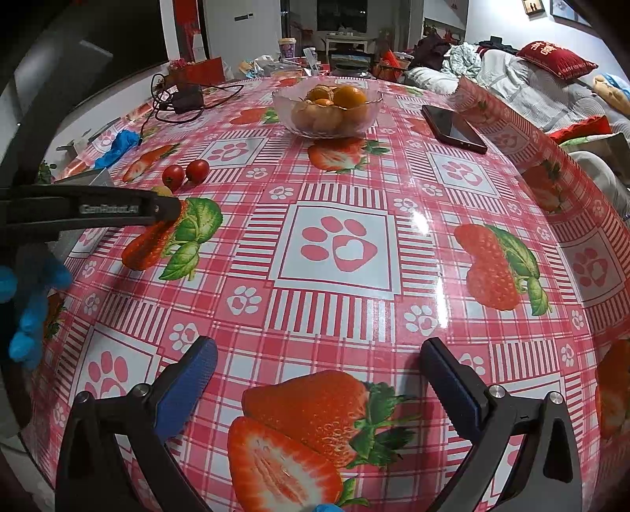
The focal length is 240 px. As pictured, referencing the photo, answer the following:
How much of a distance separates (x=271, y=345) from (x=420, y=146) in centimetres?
26.1

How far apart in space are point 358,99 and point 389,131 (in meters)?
0.080

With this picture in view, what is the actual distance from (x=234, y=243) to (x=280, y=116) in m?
0.169

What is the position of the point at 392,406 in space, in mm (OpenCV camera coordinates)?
(34, 63, 95)

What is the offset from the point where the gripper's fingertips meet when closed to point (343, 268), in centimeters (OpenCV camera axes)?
(1.4, -3.7, 0.9)

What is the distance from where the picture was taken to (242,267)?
0.139m

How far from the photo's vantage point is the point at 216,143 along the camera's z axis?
0.804 feet

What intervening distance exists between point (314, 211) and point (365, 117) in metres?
0.133

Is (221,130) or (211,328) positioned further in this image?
(221,130)

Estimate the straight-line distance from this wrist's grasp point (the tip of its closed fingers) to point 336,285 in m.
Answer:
0.029

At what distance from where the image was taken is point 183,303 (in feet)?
0.412

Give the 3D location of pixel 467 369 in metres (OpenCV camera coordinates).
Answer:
(0.058, 0.039, 0.075)

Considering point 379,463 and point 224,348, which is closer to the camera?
point 379,463

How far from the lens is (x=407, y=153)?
223 mm

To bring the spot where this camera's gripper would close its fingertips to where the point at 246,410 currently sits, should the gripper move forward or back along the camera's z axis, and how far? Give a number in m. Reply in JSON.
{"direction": "back", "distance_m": 0.036}

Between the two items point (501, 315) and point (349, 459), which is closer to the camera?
point (349, 459)

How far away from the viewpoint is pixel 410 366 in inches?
4.16

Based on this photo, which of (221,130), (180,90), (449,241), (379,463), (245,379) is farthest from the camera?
(180,90)

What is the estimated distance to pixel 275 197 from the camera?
0.583 feet

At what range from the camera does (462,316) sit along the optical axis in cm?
11.9

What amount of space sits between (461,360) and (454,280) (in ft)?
0.167

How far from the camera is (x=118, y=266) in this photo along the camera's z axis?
0.465 ft

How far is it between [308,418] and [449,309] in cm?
9.5

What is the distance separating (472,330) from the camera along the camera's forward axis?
0.114m

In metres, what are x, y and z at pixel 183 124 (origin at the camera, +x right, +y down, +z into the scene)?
(-0.227, -0.245, 0.312)

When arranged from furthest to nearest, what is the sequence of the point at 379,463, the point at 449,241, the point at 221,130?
the point at 221,130 → the point at 449,241 → the point at 379,463

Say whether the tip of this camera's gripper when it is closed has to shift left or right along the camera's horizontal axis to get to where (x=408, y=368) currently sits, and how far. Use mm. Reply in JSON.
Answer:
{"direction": "right", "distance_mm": 43}
